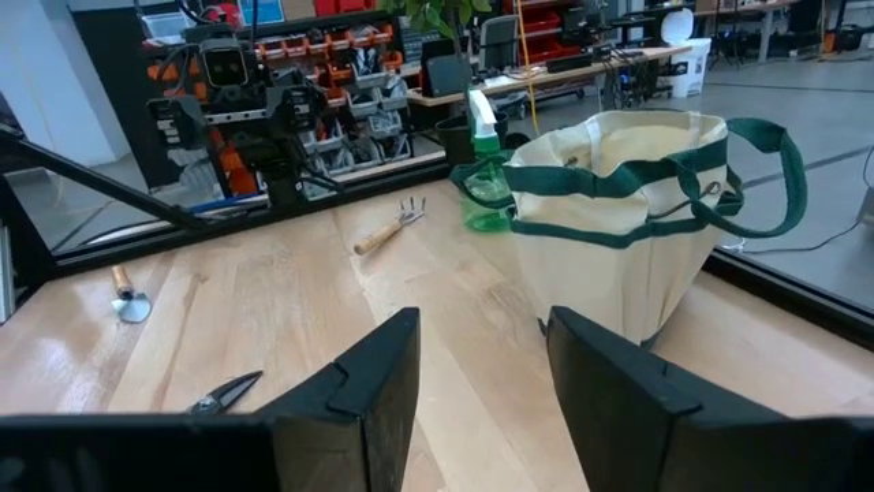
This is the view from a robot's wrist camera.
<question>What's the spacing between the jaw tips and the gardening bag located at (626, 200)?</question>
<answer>18cm</answer>
